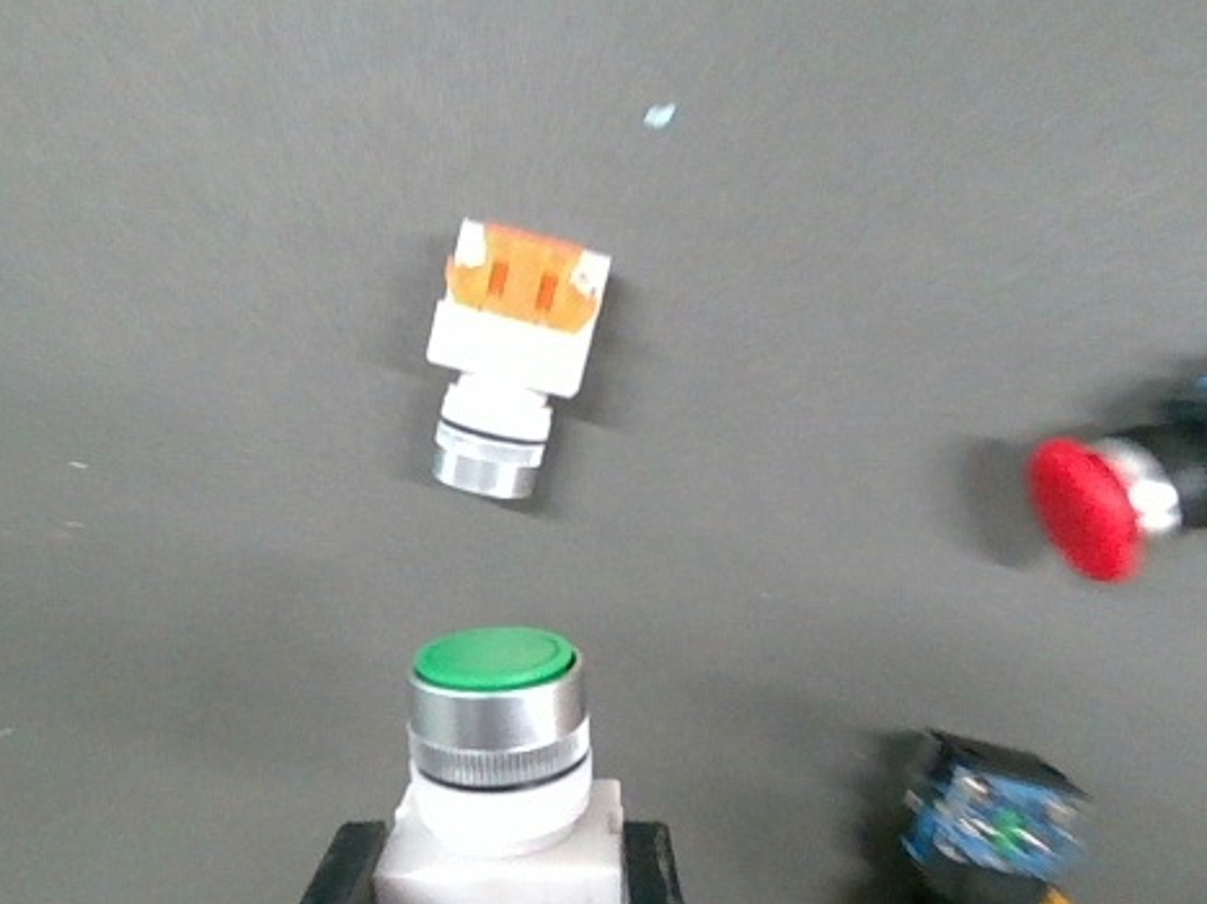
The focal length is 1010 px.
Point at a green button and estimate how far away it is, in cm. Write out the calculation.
Position in the image: (513, 657)
Opposite edges: (417, 659), (575, 659)
Span in pixels = 575 - 417 = 158 px
Real span ~ 2.4 cm
Depth = focal length * real span / span in pixels = 1010 * 2.4 / 158 = 15.3 cm
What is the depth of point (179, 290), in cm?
26.7
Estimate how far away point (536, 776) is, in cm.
14.6
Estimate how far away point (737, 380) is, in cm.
26.5
